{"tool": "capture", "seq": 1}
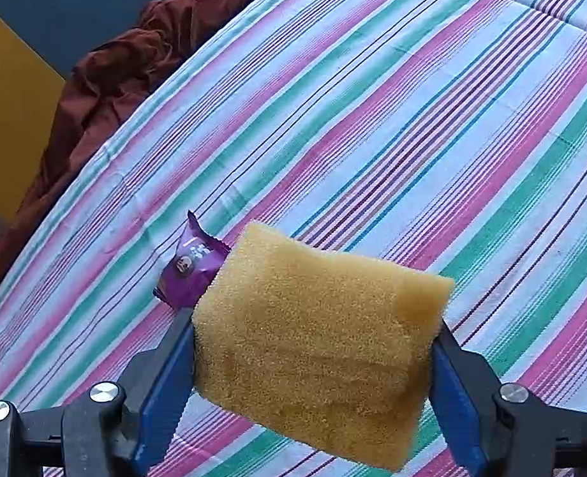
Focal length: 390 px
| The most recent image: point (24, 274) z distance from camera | 371 mm |
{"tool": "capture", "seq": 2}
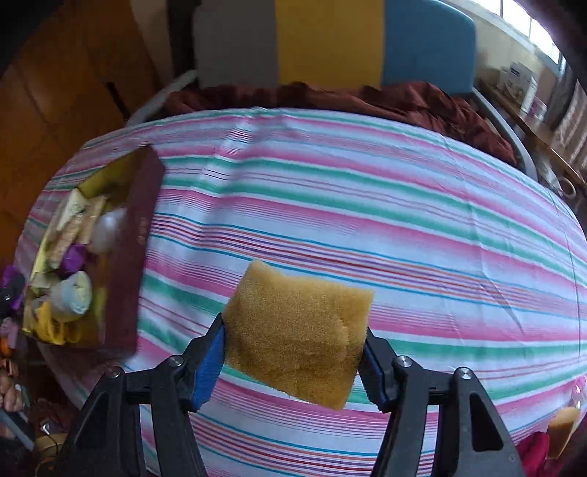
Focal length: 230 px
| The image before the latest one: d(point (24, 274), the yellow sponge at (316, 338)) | 417 mm |
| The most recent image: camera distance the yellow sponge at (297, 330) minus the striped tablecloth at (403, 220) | -129 mm |
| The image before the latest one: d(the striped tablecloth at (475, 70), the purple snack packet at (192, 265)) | 213 mm |
